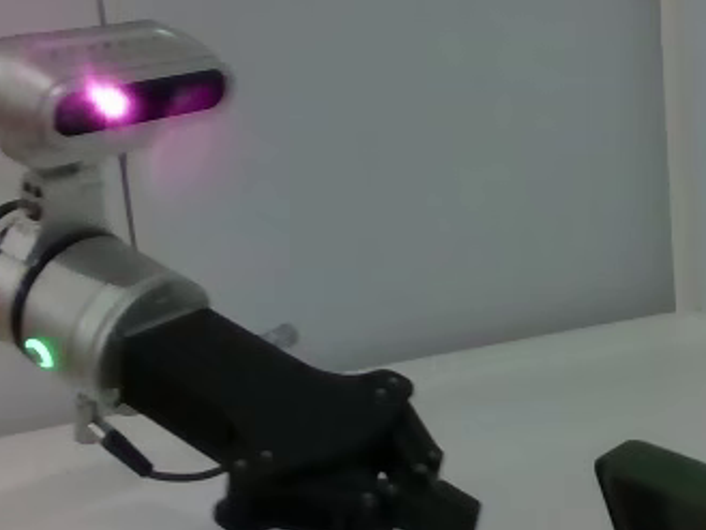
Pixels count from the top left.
Tell me which of pixel 546,436 and pixel 681,170 is more distant from the lens. Answer in a sentence. -> It's pixel 681,170.
Of the two, pixel 277,410 and pixel 11,22, which is closest to the camera? Answer in a sentence. -> Pretty sure it's pixel 277,410.
From where this photo was taken, how far away is pixel 569,16? Tell me briefly. -> Looks like 87 centimeters.
